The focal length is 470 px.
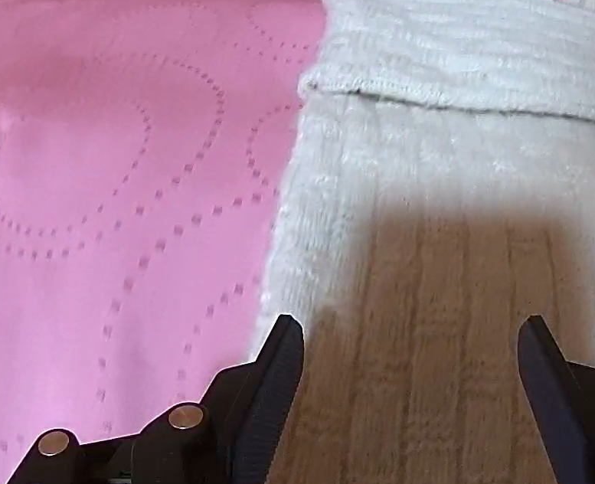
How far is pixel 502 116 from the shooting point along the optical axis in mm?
211

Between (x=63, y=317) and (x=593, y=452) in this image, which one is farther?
(x=63, y=317)

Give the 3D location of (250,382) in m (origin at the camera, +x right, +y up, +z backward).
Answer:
(-0.011, -0.029, -0.095)

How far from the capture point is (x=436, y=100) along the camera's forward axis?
213mm

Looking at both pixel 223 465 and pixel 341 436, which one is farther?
pixel 341 436

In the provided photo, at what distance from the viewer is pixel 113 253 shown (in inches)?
6.67

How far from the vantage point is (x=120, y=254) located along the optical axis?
0.169 m

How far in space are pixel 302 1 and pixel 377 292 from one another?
0.250 m

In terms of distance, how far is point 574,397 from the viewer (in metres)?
0.074

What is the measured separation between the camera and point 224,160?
20.1 cm

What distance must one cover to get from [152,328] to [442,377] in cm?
9.4

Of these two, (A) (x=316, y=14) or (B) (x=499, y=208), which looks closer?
(B) (x=499, y=208)

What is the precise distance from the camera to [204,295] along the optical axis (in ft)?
0.520

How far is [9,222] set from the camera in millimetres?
179

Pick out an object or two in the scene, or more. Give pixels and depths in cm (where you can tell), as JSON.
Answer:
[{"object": "band", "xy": [489, 59]}, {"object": "white knit sweater", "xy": [489, 235], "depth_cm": 16.8}, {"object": "pink bedspread", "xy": [30, 158], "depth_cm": 20.4}]

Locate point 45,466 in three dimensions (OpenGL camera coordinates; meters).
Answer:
(-0.050, -0.042, -0.072)

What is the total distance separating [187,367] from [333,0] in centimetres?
23.0

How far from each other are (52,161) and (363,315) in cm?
16.2
